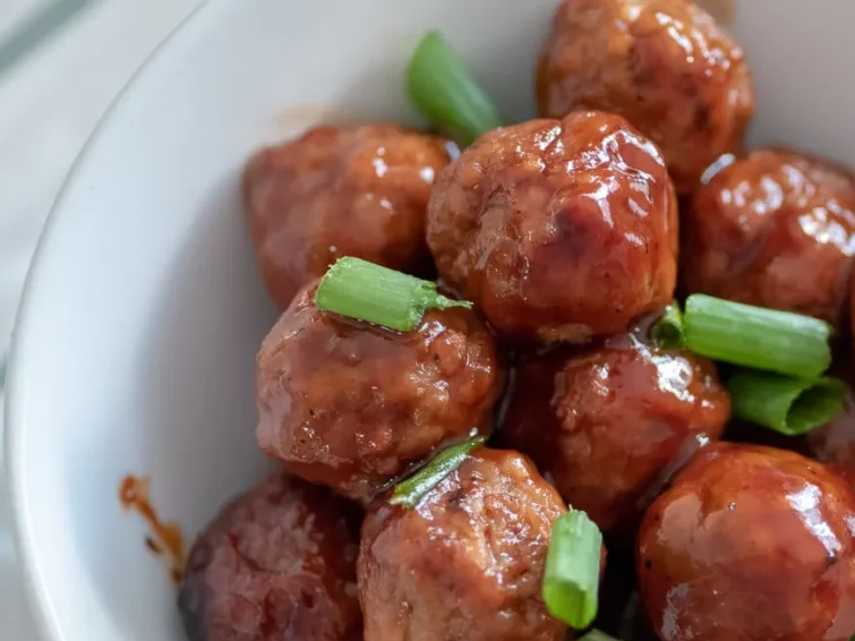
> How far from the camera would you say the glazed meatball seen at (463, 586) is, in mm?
224
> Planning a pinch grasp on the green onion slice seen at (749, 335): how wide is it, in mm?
8
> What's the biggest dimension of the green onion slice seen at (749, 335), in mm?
22
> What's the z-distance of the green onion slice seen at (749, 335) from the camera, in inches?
9.7
